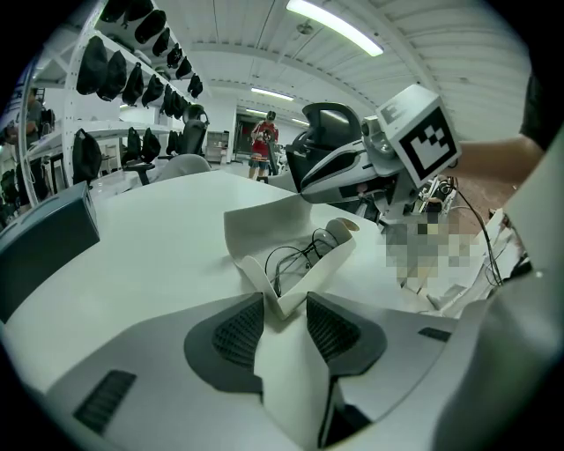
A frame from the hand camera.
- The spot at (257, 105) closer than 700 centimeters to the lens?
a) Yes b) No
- a
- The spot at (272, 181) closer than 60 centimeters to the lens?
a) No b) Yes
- a
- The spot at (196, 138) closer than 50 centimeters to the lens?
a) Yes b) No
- b
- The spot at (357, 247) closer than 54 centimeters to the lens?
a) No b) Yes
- b
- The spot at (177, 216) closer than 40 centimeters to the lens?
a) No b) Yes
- b
